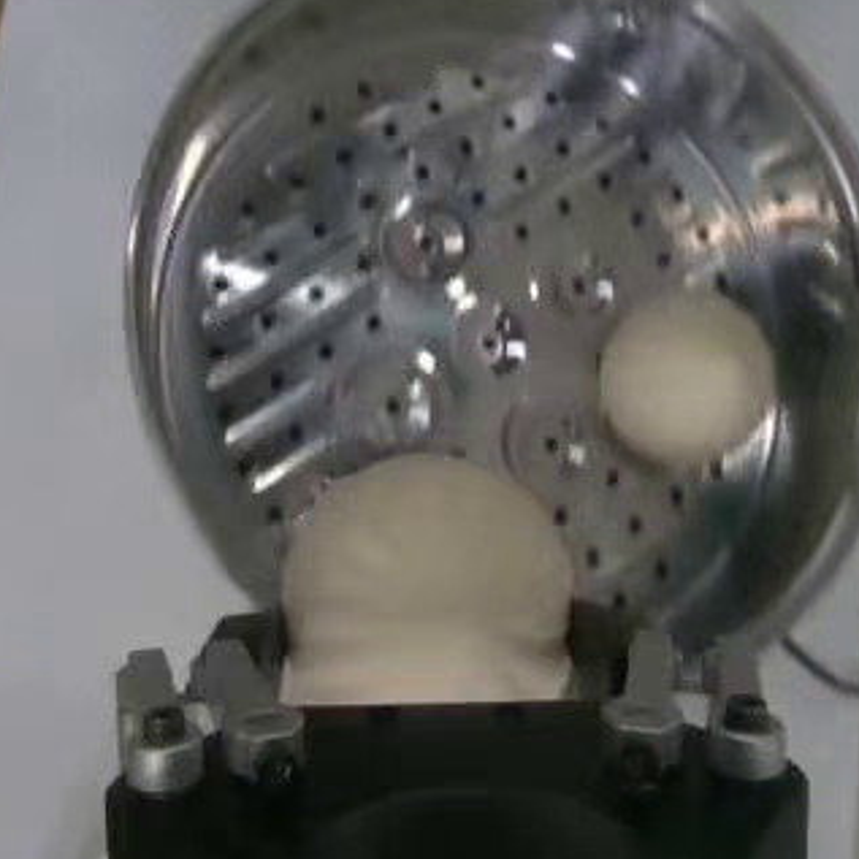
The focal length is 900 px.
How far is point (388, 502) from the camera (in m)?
0.230
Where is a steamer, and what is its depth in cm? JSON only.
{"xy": [348, 242], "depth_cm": 39.1}
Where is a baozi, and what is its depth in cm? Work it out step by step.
Location: (686, 375)
Edges: (615, 430), (757, 326)
Apparent span = √((757 - 615)² + (430 - 326)²) = 176 px
Physical span ≈ 7.3 cm
Distance = focal length × physical span / apparent span = 900 × 7.3 / 176 = 37.3 cm
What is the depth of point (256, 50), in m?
0.335
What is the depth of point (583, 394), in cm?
40.0
